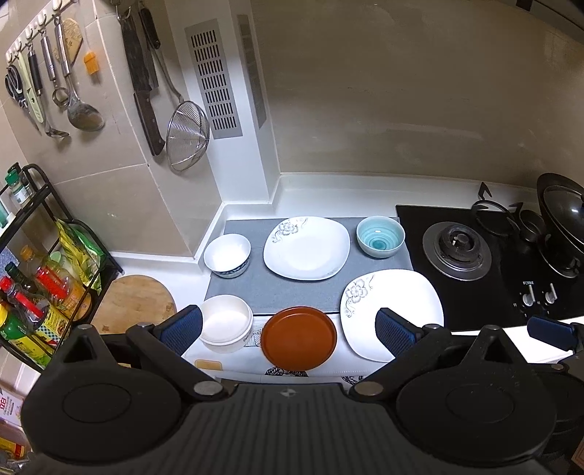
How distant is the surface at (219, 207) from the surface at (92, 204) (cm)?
about 36 centimetres

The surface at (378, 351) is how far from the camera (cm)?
about 48 centimetres

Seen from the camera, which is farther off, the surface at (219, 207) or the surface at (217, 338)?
the surface at (219, 207)

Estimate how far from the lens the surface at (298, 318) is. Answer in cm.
about 55 centimetres

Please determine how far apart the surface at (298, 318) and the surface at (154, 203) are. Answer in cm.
about 39 centimetres

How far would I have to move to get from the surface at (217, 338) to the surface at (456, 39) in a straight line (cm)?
about 91 centimetres

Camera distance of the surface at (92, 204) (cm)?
about 55 centimetres

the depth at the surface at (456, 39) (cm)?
about 45 centimetres

